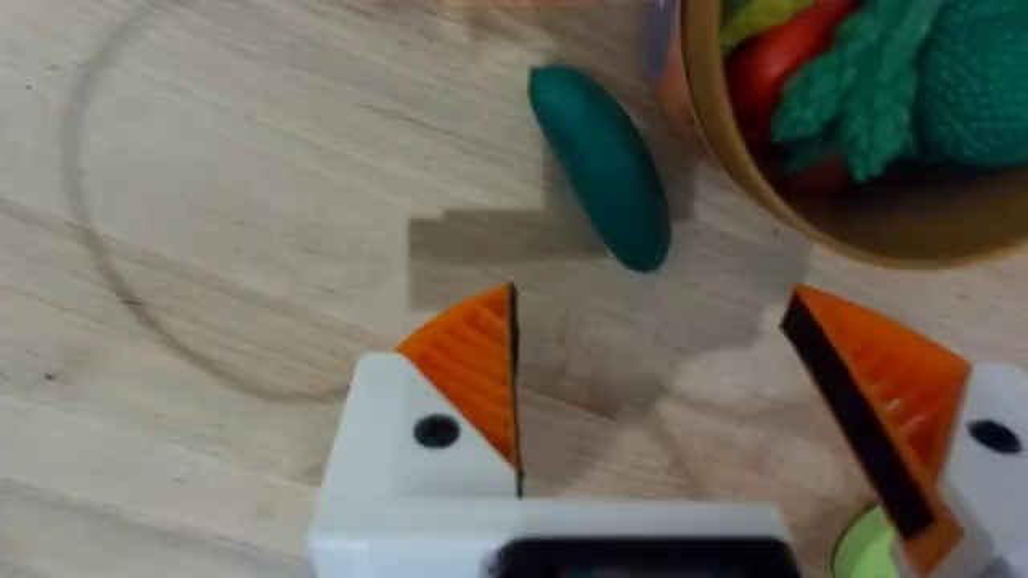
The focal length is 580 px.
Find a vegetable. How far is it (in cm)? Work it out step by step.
Location: (599, 161)
Edge pixels: (554, 65), (661, 264)
Size in pixels = √((661 - 554)² + (264 - 65)²) = 226 px
Physical size ≈ 8.8 cm
Distance from the camera = focal length × physical size / size in pixels = 580 × 8.8 / 226 = 22.6 cm
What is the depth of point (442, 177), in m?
0.24
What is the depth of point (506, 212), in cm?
25.1
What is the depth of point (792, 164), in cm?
18.8
